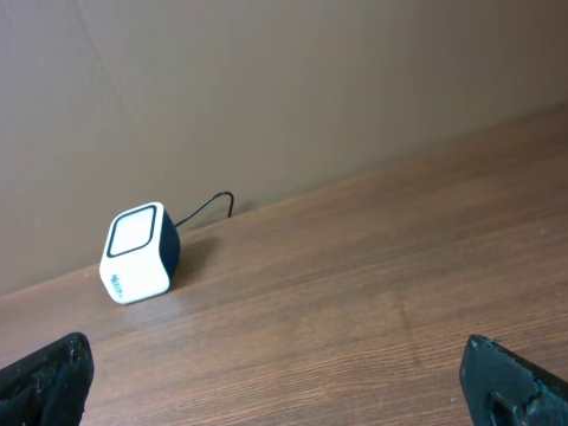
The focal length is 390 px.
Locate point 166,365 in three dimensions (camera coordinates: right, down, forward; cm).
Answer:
(-11.8, 15.2, 38.1)

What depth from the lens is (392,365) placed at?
293mm

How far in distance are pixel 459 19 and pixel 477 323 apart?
434 mm

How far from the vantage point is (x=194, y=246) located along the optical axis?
59.5cm

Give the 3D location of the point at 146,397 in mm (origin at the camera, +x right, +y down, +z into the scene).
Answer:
(-128, 171, 353)

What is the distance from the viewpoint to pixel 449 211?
442mm

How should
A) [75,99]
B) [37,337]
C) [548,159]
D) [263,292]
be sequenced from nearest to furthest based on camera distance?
[263,292] → [548,159] → [37,337] → [75,99]

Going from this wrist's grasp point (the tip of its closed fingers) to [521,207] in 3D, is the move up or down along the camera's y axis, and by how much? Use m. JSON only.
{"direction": "up", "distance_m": 0.040}

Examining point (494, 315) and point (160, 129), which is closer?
point (494, 315)

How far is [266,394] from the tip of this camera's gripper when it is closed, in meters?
0.24

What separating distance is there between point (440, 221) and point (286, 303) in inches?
7.60

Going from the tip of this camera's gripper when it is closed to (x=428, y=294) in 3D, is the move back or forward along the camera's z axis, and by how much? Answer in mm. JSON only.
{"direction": "forward", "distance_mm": 248}

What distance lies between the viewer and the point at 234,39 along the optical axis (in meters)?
0.54

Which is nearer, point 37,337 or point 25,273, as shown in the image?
point 37,337

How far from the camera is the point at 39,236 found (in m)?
0.68

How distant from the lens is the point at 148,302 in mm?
498

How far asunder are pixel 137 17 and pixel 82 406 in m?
0.56

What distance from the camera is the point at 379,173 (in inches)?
23.19

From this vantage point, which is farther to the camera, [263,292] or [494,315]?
[263,292]

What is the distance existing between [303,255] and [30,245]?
0.54m

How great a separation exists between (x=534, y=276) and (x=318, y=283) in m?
0.19

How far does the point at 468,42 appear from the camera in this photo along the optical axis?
21.45 inches

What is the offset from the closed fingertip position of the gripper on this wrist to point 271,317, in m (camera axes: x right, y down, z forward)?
(-0.011, 0.071, 0.293)

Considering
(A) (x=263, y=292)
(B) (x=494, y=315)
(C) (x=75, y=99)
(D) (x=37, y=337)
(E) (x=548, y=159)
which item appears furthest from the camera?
(C) (x=75, y=99)

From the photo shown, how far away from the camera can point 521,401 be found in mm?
73

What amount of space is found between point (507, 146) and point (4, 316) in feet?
2.67

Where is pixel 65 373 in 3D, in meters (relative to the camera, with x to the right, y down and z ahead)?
(-0.048, 0.035, 0.083)
